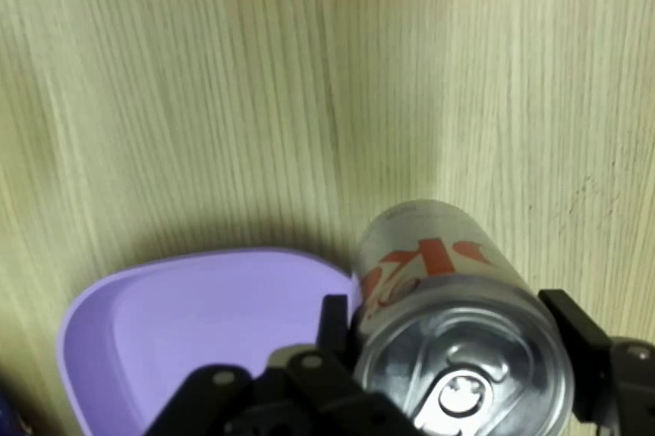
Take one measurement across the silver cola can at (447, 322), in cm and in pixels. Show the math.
True span ≈ 4.9 cm
Edges: (358, 321), (555, 324)
Apparent span = √((555 - 358)² + (324 - 321)²) = 197 px
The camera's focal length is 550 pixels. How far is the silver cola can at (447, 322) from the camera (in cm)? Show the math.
Distance = focal length × true span / apparent span = 550 × 4.9 / 197 = 13.7 cm
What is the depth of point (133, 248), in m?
0.310
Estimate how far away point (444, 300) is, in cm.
13.4
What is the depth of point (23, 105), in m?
0.277
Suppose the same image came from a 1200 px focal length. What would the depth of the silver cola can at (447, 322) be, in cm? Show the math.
Distance = focal length × true span / apparent span = 1200 × 4.9 / 197 = 29.8 cm
